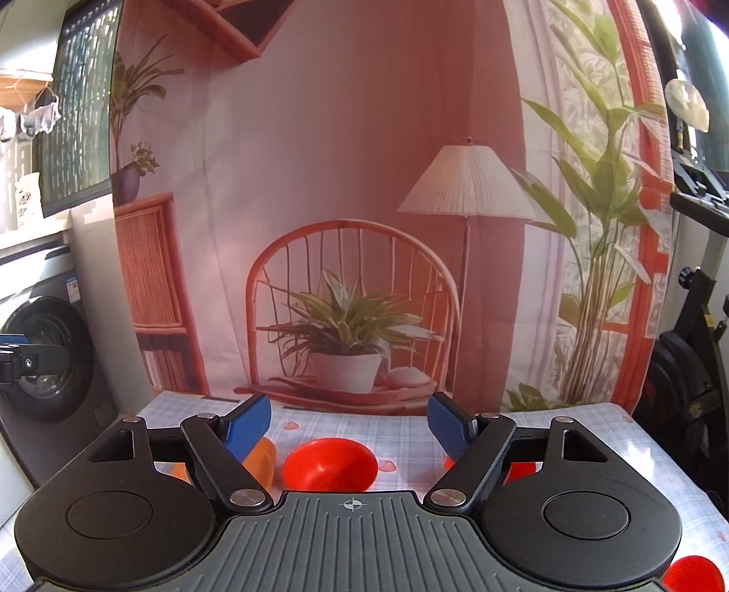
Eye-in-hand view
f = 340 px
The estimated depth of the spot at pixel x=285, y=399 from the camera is 72.3 cm.
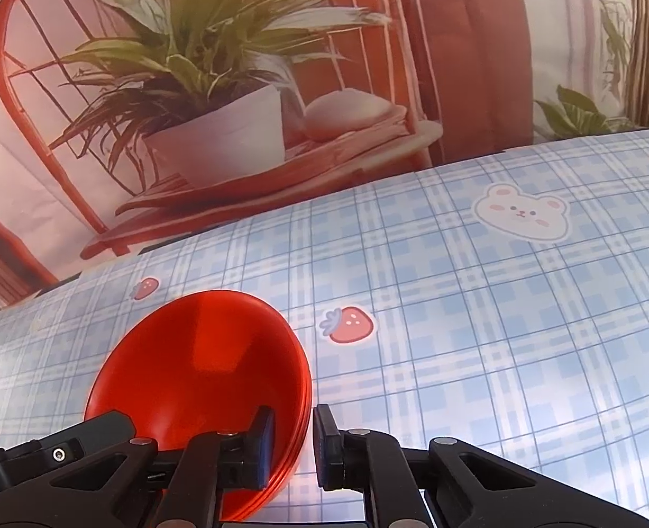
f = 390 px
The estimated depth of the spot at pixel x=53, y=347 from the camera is 30.3 cm.
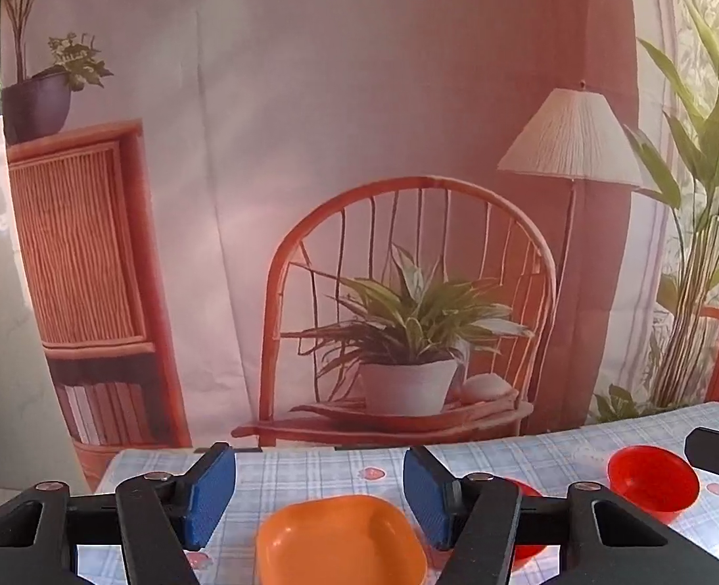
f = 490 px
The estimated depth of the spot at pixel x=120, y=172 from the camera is 53.6 cm.
